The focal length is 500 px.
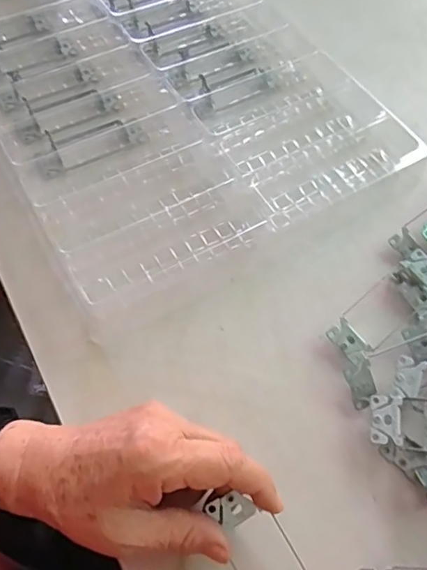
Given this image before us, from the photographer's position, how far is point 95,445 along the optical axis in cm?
29.3

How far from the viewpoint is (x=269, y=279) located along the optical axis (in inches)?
16.36

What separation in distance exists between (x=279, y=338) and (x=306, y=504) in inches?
4.65

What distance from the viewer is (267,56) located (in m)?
0.539

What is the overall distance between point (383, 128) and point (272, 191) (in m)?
0.134

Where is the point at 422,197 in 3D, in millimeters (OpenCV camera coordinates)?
(192, -80, 457)

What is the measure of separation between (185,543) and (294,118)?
0.383 metres

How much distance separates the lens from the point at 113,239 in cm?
42.2

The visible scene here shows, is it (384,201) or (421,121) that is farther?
(421,121)

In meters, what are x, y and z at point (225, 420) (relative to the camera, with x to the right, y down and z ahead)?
(0.009, 0.097, 0.362)

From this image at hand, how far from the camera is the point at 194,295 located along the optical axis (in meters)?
0.403

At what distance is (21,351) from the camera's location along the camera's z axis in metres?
1.106

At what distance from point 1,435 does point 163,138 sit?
310 millimetres

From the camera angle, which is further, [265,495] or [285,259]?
[285,259]

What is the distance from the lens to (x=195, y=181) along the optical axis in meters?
0.466

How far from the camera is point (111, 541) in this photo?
0.920 feet

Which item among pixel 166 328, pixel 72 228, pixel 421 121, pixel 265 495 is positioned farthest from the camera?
pixel 421 121

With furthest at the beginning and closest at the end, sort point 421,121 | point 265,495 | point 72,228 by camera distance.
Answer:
1. point 421,121
2. point 72,228
3. point 265,495

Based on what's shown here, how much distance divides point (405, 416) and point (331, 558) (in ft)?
0.352

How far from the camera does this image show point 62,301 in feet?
1.322

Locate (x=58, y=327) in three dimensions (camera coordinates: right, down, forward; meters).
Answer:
(-0.121, 0.033, 0.392)

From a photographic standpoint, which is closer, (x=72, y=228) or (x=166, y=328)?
(x=166, y=328)

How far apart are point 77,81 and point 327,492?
44.6 centimetres
